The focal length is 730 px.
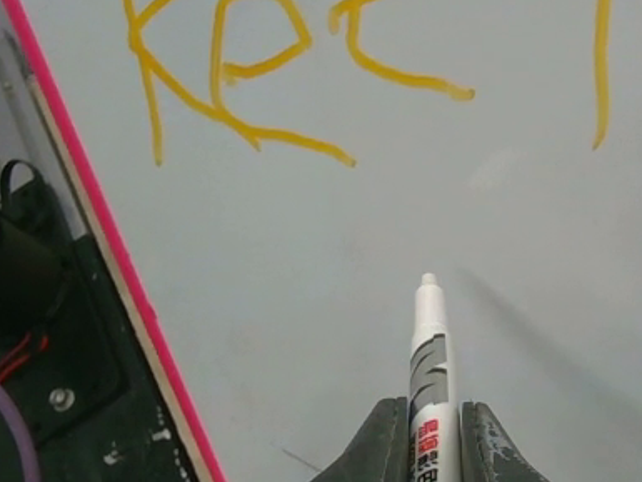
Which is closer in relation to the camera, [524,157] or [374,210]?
[524,157]

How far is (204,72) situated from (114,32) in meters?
0.029

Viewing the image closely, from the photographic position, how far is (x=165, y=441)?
1.371 feet

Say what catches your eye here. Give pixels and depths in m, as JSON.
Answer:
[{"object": "marker", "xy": [427, 369], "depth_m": 0.141}]

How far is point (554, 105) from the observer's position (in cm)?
20.1

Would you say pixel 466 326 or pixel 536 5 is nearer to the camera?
pixel 536 5

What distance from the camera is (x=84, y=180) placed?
25.5 cm

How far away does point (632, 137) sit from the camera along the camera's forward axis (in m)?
0.198

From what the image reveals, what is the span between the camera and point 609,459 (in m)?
0.245

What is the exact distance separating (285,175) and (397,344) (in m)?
0.069

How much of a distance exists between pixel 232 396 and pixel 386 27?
0.152 meters

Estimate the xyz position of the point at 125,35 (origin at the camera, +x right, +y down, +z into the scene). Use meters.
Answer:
(-0.057, -0.061, 0.235)

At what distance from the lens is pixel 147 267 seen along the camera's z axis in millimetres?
271

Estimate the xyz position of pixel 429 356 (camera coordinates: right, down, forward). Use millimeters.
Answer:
(22, 24, 146)

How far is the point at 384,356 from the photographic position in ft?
0.843

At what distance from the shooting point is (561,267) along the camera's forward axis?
221mm

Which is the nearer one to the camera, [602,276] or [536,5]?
[536,5]

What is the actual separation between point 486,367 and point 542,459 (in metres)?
0.045
